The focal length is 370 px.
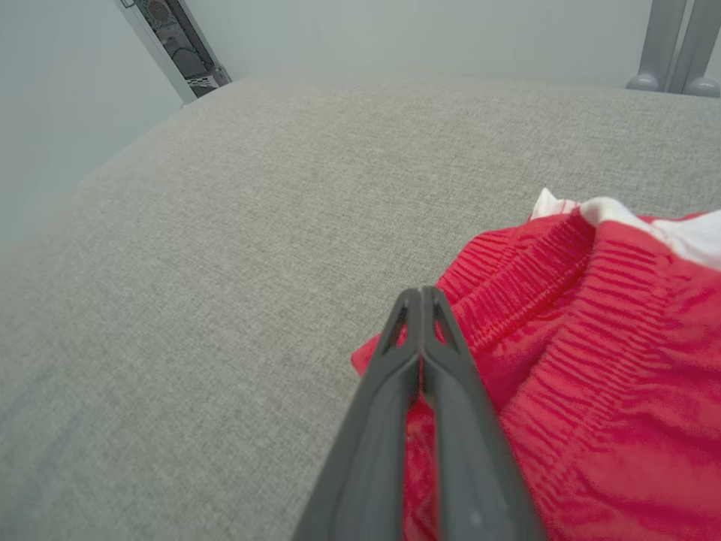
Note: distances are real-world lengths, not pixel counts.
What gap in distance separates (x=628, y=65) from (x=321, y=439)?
57.6cm

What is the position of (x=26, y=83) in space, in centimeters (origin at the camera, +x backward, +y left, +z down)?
(-62.7, 53.7, -30.2)

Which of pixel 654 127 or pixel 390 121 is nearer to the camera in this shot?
pixel 654 127

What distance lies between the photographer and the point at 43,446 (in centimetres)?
18.5

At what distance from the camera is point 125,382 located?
188 millimetres

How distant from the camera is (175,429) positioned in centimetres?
16.1

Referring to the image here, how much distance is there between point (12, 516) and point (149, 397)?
0.078 metres

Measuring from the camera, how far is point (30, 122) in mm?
649

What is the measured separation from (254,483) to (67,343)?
0.159 meters

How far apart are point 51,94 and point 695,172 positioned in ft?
2.873

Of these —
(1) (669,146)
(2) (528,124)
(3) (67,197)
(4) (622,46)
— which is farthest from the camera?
(4) (622,46)

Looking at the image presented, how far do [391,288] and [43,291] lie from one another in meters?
0.247

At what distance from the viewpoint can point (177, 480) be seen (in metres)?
0.147

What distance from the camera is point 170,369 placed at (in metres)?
0.182

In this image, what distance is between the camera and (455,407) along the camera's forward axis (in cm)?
6.4

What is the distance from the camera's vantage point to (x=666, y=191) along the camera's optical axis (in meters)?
0.153

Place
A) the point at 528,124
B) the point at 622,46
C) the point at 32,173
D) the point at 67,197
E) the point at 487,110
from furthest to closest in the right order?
1. the point at 32,173
2. the point at 622,46
3. the point at 67,197
4. the point at 487,110
5. the point at 528,124

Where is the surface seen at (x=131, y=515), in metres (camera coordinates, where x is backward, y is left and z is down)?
(-0.147, 0.087, 0.093)

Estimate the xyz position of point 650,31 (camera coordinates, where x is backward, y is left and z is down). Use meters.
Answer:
(-0.397, -0.349, -0.291)

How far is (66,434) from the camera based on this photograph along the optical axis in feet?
0.601

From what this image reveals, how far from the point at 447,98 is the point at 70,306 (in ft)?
0.945

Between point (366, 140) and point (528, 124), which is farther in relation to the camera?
point (366, 140)

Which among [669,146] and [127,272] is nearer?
[669,146]
